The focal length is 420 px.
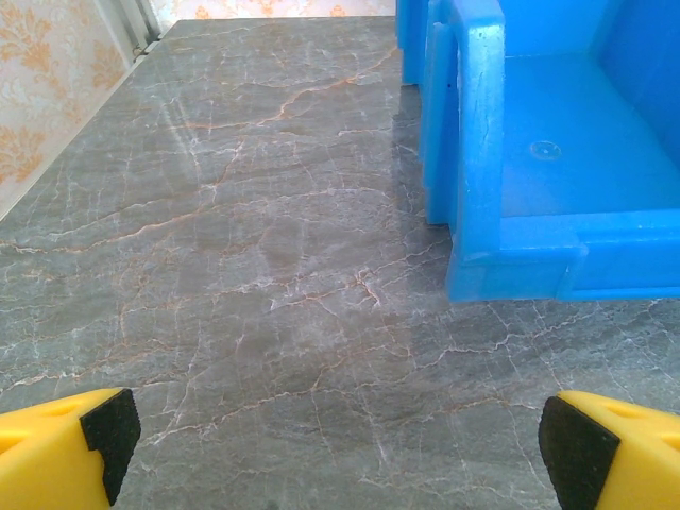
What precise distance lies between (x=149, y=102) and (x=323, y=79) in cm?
13.6

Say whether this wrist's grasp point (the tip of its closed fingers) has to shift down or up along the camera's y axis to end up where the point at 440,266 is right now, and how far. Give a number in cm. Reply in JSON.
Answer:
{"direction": "up", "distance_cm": 3.0}

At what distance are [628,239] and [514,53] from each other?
0.229m

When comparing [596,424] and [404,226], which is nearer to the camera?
[596,424]

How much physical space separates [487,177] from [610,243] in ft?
0.155

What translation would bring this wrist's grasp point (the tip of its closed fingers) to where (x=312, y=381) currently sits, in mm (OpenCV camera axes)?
(-10, 17, 77)

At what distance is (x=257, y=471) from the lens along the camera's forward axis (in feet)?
0.495

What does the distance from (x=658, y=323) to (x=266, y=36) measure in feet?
1.188

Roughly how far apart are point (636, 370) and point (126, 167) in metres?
0.295

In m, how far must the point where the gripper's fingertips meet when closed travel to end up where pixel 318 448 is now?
0.071

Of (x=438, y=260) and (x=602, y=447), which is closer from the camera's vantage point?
(x=602, y=447)

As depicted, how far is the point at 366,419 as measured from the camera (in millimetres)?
159

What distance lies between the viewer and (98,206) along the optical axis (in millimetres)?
249

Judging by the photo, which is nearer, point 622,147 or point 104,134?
point 622,147

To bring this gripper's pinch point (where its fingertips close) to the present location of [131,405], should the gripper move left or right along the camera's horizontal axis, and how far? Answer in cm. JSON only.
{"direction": "left", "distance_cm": 4.6}

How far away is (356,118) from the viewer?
0.283 m

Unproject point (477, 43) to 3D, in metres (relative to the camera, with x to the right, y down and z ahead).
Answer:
(0.040, -0.059, 0.115)

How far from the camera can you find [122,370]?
0.181m

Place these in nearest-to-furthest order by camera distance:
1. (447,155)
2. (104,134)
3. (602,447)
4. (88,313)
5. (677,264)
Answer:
1. (602,447)
2. (677,264)
3. (447,155)
4. (88,313)
5. (104,134)

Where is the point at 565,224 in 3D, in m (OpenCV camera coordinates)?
(0.076, -0.010, 0.137)

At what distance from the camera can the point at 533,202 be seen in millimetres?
219

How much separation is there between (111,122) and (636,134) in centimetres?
35.1

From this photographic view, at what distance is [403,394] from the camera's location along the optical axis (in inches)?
6.46

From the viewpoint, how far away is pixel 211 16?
428 millimetres

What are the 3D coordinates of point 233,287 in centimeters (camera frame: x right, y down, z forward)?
(-4.9, 1.5, 20.3)

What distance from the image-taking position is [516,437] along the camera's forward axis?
0.495 feet

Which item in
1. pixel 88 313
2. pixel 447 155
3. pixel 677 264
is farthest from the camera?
pixel 88 313
